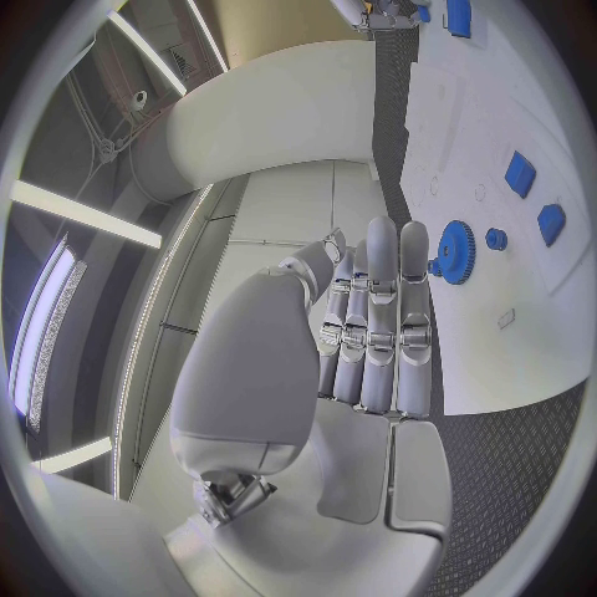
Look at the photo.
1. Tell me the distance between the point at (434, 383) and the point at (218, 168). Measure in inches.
Approx. 72in
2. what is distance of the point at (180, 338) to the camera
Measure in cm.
Approx. 171cm
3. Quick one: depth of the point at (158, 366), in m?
Approx. 1.54m
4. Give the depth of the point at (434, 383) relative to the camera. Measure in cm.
Approx. 19cm
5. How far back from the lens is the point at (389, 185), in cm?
Approx. 39cm
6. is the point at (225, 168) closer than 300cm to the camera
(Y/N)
Y
